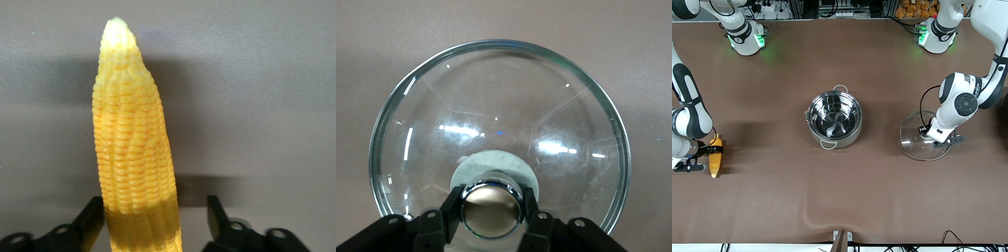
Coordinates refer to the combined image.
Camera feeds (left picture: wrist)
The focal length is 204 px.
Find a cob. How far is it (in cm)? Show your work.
Position in the image: (131, 152)
Opposite edges: (94, 141), (166, 132)
Size in the image = sqrt((166 - 94)**2 + (141 - 132)**2) = 73 px
Physical size ~ 4.1 cm
Distance from the camera = focal length * physical size / size in the image = 204 * 4.1 / 73 = 11.5 cm
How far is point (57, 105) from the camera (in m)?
0.143
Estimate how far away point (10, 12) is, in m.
0.128
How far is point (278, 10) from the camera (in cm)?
12.5
